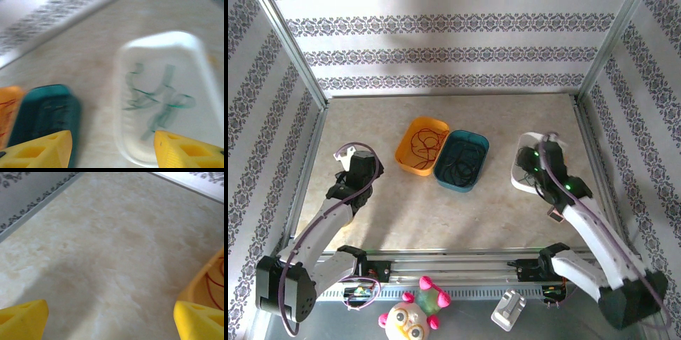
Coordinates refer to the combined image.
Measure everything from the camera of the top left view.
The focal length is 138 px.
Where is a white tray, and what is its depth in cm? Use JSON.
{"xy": [196, 52], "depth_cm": 30.9}
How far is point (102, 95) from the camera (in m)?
0.352
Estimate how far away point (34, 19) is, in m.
0.474
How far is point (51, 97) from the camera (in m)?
0.390
